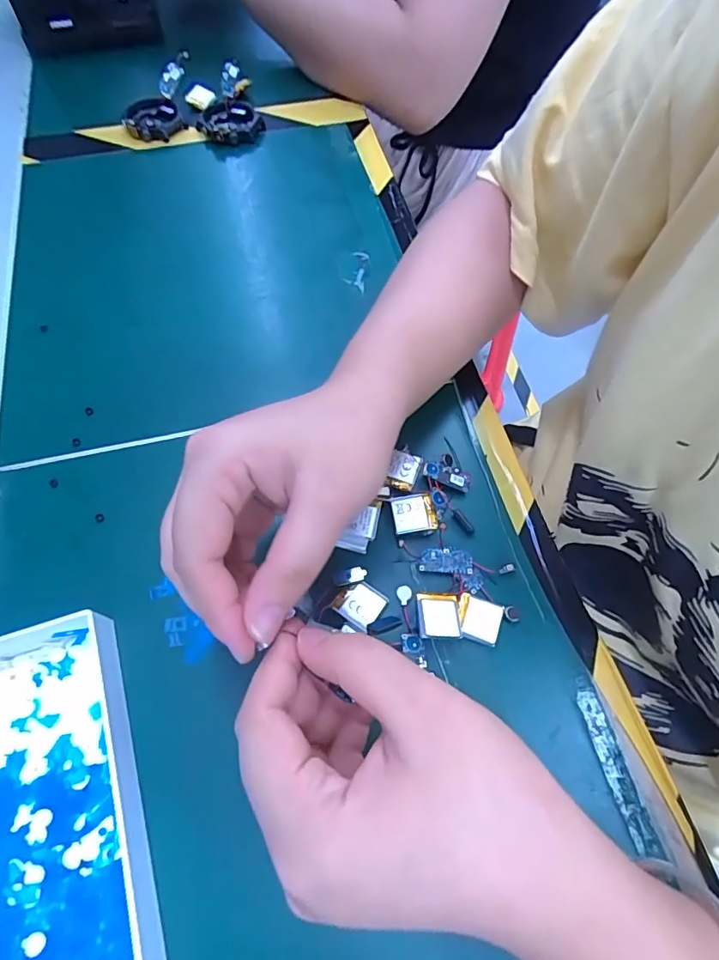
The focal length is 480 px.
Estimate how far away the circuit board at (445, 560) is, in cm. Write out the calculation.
Endpoints: (417, 560), (474, 565)
Real size ≈ 3.0 cm
Size in pixels = √((474 − 417)² + (565 − 560)²) = 57 px
Distance from the camera = focal length × real size / size in pixels = 480 × 3.0 / 57 = 25.3 cm
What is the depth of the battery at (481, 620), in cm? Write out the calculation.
Endpoints: (458, 605), (502, 621)
Real size ≈ 2.4 cm
Size in pixels = √((502 − 458)² + (621 − 605)²) = 47 px
Distance from the camera = focal length × real size / size in pixels = 480 × 2.4 / 47 = 24.5 cm
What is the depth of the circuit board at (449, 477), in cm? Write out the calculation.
Endpoints: (424, 468), (469, 484)
Real size ≈ 2.8 cm
Size in pixels = √((469 − 424)² + (484 − 468)²) = 48 px
Distance from the camera = focal length × real size / size in pixels = 480 × 2.8 / 48 = 28.0 cm
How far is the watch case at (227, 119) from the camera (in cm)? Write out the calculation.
Endpoints: (196, 125), (265, 125)
Real size ≈ 6.3 cm
Size in pixels = 265 − 196 = 69 px
Distance from the camera = focal length × real size / size in pixels = 480 × 6.3 / 69 = 43.8 cm
